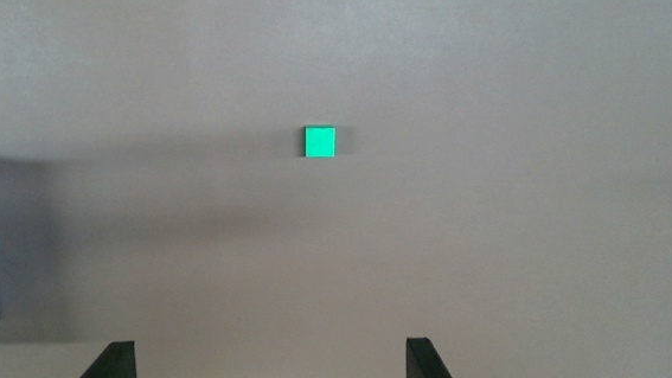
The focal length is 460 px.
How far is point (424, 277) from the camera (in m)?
0.65
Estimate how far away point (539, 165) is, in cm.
60.6
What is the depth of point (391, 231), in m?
0.63
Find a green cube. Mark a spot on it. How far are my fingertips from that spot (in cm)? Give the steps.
Where the fingertips would meet: pixel (272, 347), depth ≈ 16.4 cm
Green cube: pixel (319, 141), depth ≈ 56.2 cm
Ahead = object depth − fingertip depth = 56.2 − 16.4 = 39.8 cm
Right of the fingertips ≈ 3.1 cm
Down from the fingertips ≈ -10.8 cm
Total distance = √(ahead² + right² + down²) = √(39.8² + 3.1² + (-10.8)²) = 41.4 cm
